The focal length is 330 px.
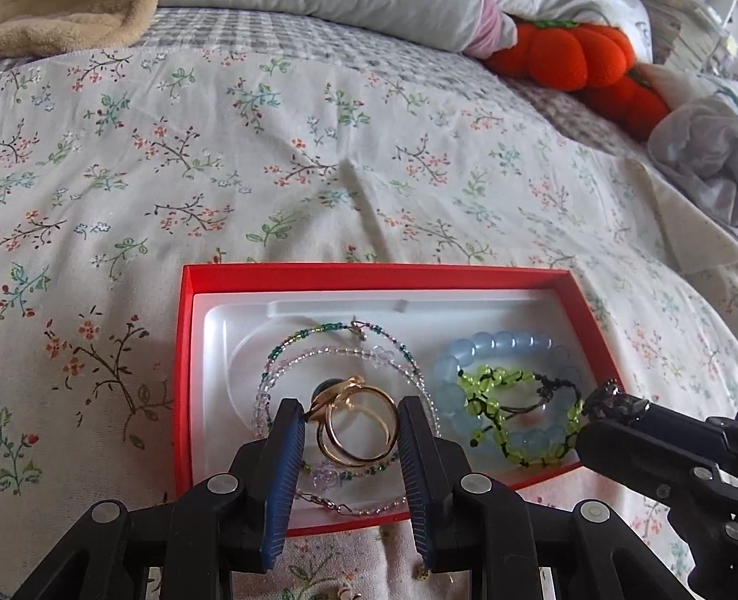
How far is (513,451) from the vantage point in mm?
124

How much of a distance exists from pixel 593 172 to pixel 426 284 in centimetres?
39.9

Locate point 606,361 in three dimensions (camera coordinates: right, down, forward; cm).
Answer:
(11.1, 2.8, 15.7)

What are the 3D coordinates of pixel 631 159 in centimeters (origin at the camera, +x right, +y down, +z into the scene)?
(37.7, -20.0, 43.9)

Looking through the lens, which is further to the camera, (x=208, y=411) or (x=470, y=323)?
(x=470, y=323)

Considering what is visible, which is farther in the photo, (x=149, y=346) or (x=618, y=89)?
(x=618, y=89)

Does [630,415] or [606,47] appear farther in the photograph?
[606,47]

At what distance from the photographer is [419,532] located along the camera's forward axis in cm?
7.4

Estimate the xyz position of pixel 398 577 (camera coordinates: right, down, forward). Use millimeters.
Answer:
(13, 116, 133)

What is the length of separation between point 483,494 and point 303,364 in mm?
86

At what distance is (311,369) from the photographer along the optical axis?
0.463ft

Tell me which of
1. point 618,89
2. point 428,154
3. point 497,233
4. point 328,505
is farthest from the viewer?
point 618,89

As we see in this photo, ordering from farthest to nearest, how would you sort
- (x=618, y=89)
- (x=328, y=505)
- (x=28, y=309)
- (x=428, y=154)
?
(x=618, y=89) > (x=428, y=154) > (x=28, y=309) > (x=328, y=505)

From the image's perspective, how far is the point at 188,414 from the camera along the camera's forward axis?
0.109 m

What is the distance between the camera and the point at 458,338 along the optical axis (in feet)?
0.531

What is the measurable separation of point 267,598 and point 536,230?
34.0 centimetres

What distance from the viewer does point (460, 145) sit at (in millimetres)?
357

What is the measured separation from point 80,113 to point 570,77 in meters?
0.776

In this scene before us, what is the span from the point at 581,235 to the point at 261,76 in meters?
0.348

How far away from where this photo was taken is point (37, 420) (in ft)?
0.385

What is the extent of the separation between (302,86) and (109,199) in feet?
0.636

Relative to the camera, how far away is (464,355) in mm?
153

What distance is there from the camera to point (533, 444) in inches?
5.14
